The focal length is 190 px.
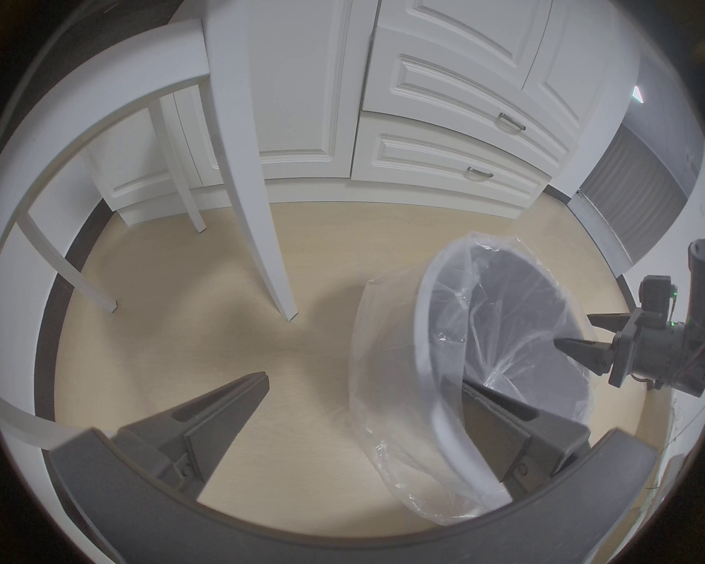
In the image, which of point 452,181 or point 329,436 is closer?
point 329,436

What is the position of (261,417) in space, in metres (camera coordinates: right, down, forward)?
(-0.146, 0.218, 0.251)

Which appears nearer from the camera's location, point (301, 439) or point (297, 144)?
point (301, 439)

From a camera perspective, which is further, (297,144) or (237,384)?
(297,144)

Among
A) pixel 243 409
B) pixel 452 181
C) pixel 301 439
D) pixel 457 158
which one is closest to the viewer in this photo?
pixel 243 409

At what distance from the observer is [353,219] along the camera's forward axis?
516 millimetres

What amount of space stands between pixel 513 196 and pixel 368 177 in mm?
589

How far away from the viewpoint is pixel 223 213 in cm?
47.2

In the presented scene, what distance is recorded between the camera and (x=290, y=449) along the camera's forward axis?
0.231 meters

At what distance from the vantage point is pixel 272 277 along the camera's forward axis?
0.224 metres

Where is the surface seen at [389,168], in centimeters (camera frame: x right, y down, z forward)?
(10.0, -30.6, 45.8)

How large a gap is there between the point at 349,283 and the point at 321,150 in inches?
12.86

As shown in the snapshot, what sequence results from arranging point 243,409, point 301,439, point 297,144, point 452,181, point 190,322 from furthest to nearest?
point 452,181 → point 297,144 → point 190,322 → point 301,439 → point 243,409

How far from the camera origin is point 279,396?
0.274 m

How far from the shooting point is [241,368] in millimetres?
286

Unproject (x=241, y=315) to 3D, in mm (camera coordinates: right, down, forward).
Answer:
(-213, 64, 335)

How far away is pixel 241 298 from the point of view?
1.155ft

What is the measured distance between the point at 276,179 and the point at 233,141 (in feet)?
1.385

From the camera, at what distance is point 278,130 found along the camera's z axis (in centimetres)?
33.5

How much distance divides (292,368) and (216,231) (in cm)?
41.0

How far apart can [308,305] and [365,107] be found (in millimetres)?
431

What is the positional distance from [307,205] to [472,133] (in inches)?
19.45

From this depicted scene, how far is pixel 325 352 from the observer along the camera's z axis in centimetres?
32.4
